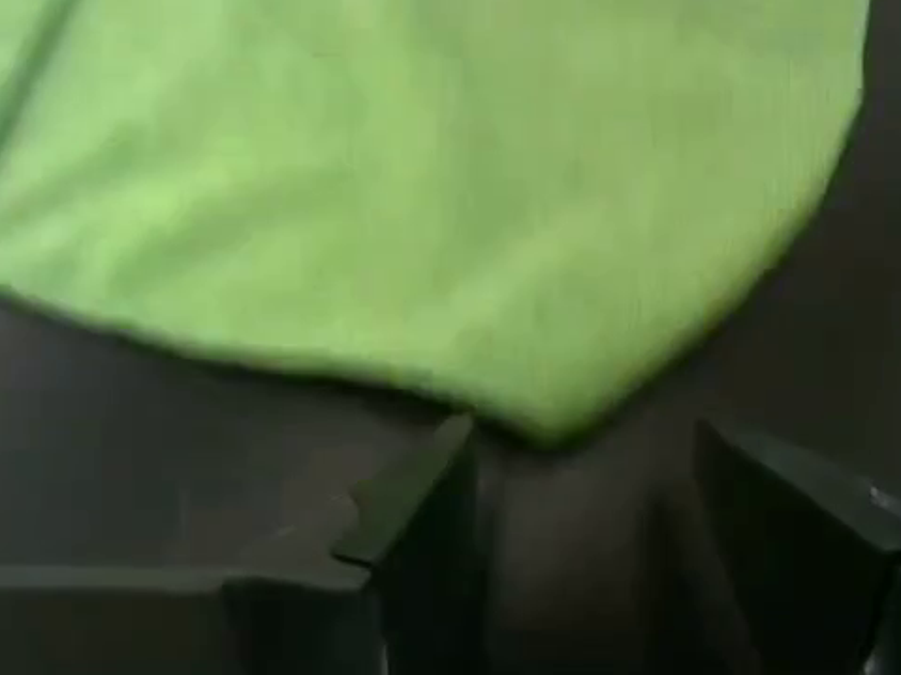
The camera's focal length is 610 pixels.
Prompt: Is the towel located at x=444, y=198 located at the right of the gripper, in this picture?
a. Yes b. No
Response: b

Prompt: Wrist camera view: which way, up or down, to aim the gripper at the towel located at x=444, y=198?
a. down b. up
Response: b

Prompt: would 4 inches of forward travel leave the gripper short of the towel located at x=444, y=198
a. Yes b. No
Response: b

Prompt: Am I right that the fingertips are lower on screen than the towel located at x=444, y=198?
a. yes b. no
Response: a

